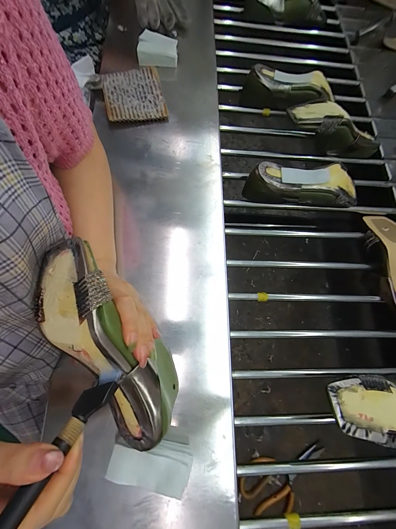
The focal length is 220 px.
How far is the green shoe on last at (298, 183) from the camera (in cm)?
43.3
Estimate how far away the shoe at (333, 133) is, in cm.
47.1
